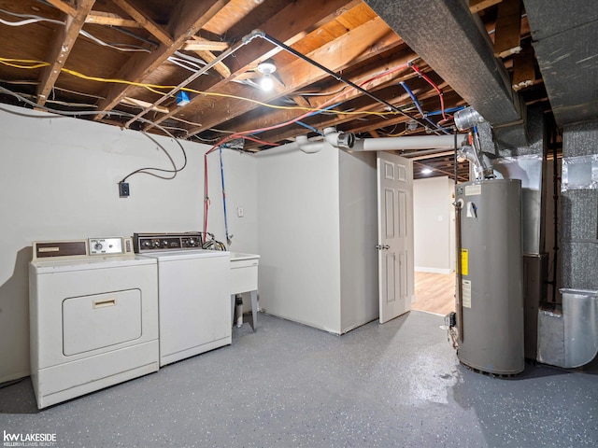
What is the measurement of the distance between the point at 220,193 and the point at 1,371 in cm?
235

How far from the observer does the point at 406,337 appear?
3.04 metres

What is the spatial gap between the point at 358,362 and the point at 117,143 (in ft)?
9.54

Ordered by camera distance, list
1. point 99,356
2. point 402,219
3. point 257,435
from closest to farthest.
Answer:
point 257,435, point 99,356, point 402,219

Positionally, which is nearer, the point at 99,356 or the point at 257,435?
the point at 257,435

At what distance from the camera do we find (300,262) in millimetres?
3473

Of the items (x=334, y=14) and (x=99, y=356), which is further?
(x=99, y=356)

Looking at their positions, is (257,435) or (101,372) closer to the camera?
(257,435)

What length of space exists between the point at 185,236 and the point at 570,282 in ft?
11.1

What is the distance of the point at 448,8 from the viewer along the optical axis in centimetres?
108

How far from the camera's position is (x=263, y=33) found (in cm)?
143

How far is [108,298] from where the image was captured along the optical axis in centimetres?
214

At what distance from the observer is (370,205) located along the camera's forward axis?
3559 millimetres

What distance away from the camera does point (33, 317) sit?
2035 millimetres

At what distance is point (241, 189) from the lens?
380 cm

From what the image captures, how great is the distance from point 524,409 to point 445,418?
0.54 metres

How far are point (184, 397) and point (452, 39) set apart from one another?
2.52m

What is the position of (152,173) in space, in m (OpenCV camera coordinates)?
(-1.46, -0.51, 3.02)

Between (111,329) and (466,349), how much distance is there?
268 centimetres

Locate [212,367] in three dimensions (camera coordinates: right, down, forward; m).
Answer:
(-0.70, 1.17, 2.46)

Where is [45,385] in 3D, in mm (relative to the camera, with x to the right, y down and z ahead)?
(-1593, 1018, 1893)

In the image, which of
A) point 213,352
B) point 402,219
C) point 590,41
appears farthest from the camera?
point 402,219

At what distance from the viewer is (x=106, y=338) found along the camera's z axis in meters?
2.13
